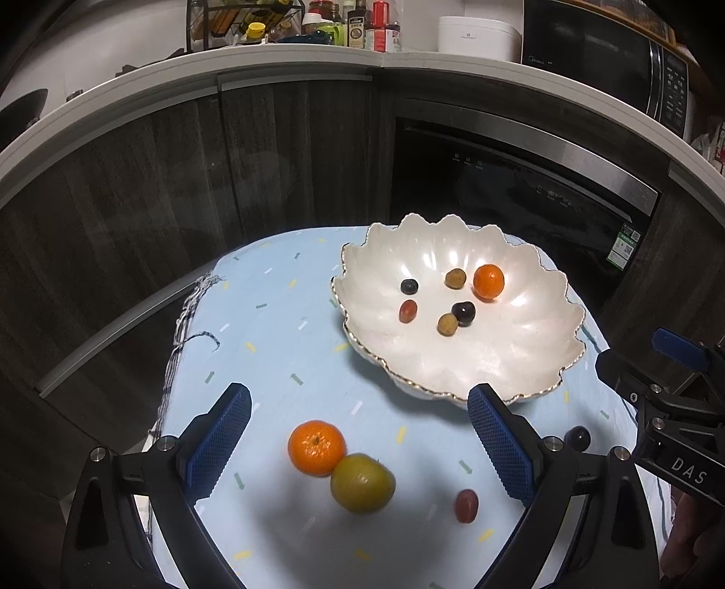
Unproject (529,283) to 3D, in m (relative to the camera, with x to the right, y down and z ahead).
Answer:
(0.229, -0.035, 0.317)

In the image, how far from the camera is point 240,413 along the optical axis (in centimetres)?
9.4

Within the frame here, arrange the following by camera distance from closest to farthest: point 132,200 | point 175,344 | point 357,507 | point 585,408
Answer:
point 357,507 < point 585,408 < point 175,344 < point 132,200

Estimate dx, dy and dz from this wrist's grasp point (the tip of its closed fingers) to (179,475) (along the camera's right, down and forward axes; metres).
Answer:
(-0.047, 0.010, -0.077)

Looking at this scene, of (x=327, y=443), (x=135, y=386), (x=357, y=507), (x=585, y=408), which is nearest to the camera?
(x=357, y=507)

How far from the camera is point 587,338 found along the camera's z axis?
287 millimetres

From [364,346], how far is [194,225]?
0.400 metres

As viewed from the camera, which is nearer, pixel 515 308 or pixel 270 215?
pixel 515 308

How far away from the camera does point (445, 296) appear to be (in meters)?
0.344

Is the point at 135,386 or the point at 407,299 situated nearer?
the point at 407,299

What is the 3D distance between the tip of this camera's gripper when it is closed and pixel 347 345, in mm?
167

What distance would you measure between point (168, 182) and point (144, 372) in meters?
0.400

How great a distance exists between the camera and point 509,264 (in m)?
0.339

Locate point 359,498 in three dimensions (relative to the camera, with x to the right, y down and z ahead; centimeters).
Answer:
(0.2, 12.7, 15.7)

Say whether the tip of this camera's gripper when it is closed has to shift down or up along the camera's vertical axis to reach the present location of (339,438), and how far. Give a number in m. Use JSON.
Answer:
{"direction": "down", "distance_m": 0.065}

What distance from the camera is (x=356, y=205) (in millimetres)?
696

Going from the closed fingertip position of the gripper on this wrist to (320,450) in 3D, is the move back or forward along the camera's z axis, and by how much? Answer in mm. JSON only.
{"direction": "forward", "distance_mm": 56}

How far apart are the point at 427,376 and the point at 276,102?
1.653ft

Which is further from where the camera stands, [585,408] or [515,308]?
[515,308]

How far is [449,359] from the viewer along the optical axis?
10.88 inches

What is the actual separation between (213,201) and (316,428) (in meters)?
0.425

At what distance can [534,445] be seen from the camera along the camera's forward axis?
0.206 feet

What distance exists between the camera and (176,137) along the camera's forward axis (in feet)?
0.998

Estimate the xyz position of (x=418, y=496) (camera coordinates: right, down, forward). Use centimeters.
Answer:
(5.1, 15.2, 18.6)

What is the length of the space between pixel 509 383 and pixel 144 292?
577 mm

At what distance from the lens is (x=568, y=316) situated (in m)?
0.251

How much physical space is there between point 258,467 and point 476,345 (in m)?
0.253
